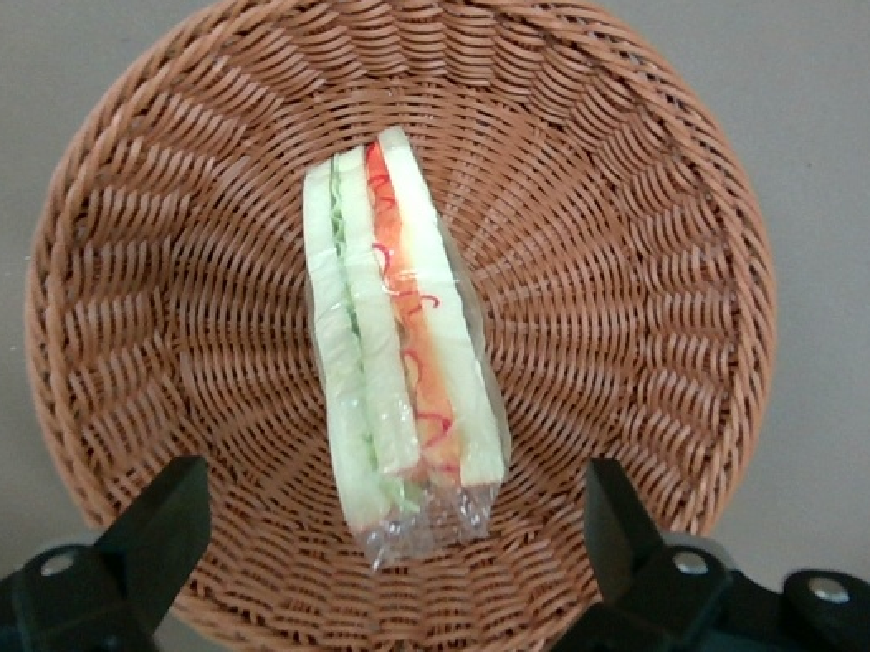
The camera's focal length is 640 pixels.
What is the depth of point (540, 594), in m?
0.279
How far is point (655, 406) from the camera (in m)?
0.287
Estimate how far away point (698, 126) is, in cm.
24.1
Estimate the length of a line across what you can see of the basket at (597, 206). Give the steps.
Real size ≈ 28.8 cm
Edges: (28, 302), (773, 302)
Apparent size = 773 - 28 = 745 px
